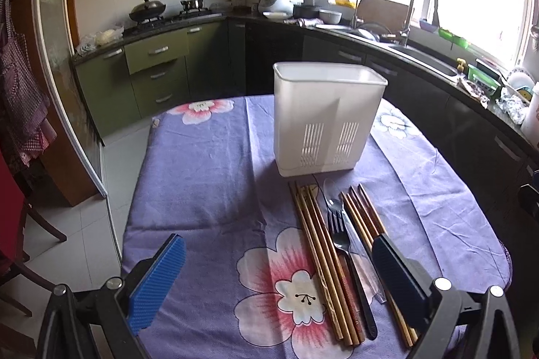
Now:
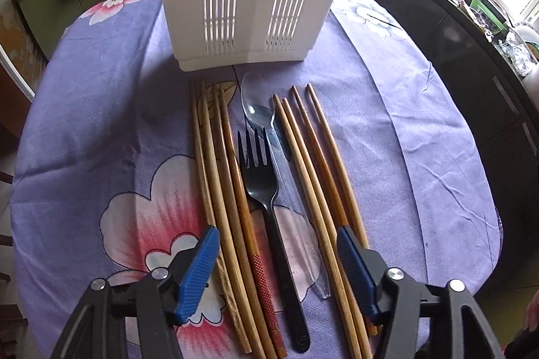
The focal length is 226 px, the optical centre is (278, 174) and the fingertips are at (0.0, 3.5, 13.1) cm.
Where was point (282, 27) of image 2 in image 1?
[343, 150]
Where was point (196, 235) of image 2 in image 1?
[307, 270]
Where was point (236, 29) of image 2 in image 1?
[319, 152]
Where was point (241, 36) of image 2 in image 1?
[321, 156]
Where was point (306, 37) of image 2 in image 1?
[356, 154]
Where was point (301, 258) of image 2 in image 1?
[367, 280]
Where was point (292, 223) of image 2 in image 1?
[361, 262]
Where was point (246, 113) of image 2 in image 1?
[328, 204]
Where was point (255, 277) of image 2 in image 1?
[343, 291]
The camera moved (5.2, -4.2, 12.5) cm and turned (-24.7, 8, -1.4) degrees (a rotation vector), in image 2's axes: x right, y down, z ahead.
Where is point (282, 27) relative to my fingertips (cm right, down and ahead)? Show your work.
In image 1: (343, 150)
Lens distortion: too large to triangulate
Depth ≈ 16.4 cm
Right of the camera ≈ 0.4 cm
Down from the camera ≈ -12.6 cm
Offset = (right, down, depth) − fingertips = (0.4, -12.6, 16.4) − (0.0, 3.5, 13.1) = (0.4, -16.1, 3.3) cm
Between the fingers? no
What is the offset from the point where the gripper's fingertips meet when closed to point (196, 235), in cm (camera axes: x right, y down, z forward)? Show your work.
In image 1: (307, 270)
Lens distortion: too large to triangulate
Depth ≈ 14.3 cm
Right of the camera ≈ -5.6 cm
Down from the camera ≈ 4.2 cm
Offset = (right, down, depth) − fingertips = (-5.6, 4.2, 14.3) − (0.0, 3.5, 13.1) = (-5.6, 0.7, 1.2) cm
Between the fingers? no
